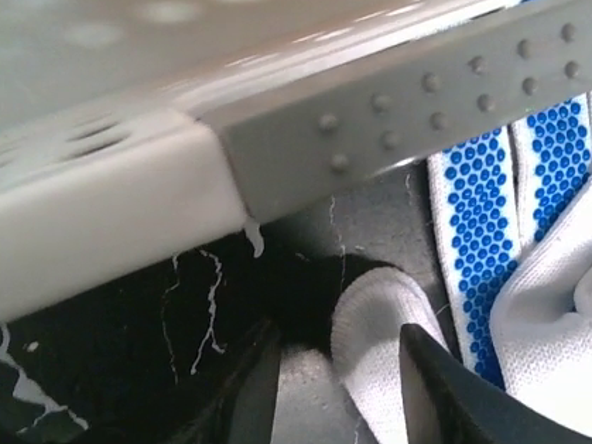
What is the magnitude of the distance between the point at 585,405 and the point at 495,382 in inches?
1.14

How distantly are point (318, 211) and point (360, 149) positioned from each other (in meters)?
0.090

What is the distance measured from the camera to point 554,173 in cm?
15.9

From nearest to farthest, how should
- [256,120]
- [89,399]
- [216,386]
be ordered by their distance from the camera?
[256,120] → [216,386] → [89,399]

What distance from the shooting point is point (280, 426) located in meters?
0.157

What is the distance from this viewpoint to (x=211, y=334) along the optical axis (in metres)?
0.146

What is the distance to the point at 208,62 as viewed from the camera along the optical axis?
12.4cm

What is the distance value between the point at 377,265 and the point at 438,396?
0.068m

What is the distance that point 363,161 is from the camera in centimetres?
5.7

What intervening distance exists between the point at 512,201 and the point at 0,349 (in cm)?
14.0

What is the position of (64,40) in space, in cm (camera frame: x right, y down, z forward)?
(-4.6, -3.6, 11.8)

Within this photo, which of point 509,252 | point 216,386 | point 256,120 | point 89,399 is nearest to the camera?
point 256,120

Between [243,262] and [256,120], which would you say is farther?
[243,262]

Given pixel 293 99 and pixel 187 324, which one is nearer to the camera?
pixel 293 99

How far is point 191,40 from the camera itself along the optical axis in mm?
123

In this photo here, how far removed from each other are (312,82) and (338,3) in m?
0.081

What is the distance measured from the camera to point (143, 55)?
4.79 inches

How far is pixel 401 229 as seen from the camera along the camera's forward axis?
155mm

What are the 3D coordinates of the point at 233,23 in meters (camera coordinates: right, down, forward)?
(-0.013, -0.043, 0.125)

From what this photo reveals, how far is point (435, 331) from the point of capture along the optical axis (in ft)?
0.511

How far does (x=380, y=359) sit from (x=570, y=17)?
0.108 m

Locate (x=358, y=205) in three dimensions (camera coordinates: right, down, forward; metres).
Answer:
(0.017, -0.004, 0.150)

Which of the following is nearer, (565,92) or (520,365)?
(565,92)
